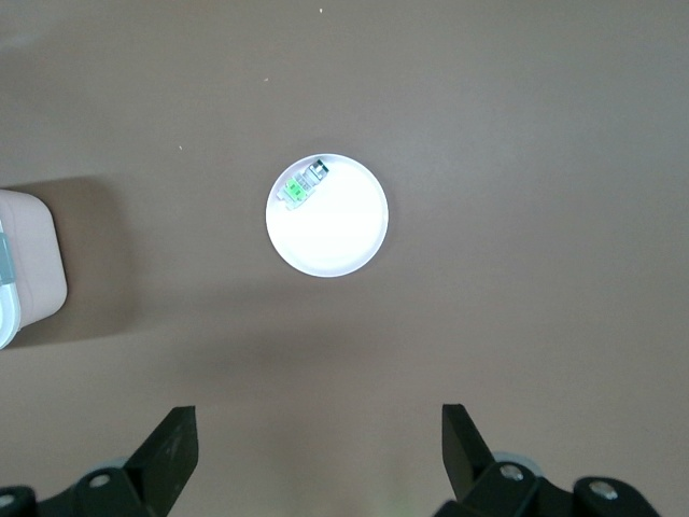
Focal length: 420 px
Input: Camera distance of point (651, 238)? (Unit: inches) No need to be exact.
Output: ~25 in.
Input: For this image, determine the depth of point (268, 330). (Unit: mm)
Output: ~670 mm.
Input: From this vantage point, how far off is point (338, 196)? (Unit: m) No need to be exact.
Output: ~0.64 m.
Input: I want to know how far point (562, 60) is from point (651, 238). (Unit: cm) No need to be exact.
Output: ~30 cm.
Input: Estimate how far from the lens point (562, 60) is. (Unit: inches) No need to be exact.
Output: ~24 in.
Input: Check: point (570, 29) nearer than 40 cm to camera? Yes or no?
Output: No.
